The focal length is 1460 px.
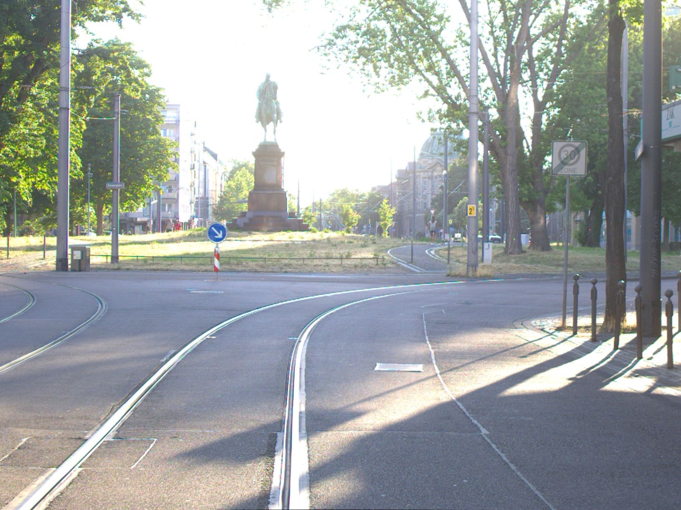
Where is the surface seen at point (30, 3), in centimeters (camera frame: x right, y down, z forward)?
(-1248, -1006, 5860)

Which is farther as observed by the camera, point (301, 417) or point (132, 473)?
point (301, 417)

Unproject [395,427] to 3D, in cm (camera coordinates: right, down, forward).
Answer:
(44, 137, 1163)

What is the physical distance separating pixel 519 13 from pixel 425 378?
5962cm

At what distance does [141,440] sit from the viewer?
10.8m

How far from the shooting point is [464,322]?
85.5ft

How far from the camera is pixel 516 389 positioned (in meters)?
14.8

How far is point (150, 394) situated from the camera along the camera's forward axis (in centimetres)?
1379

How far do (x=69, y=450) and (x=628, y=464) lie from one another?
3874 mm

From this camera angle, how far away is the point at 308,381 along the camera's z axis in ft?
49.5

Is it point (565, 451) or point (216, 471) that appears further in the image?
point (565, 451)

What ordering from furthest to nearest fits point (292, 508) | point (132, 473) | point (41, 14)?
1. point (41, 14)
2. point (132, 473)
3. point (292, 508)

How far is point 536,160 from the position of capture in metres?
70.7

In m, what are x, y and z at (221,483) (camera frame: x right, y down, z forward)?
(-0.73, 1.40, 9.04)

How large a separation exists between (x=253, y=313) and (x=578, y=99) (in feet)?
145

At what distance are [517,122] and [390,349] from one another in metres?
46.2

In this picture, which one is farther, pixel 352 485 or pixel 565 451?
pixel 565 451

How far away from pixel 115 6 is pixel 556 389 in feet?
164

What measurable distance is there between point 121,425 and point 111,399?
145 cm

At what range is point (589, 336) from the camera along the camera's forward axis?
22726 millimetres

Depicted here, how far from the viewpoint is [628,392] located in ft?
49.5

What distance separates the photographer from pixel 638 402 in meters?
13.9

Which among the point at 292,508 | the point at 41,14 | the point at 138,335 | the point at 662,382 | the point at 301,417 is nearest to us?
the point at 292,508
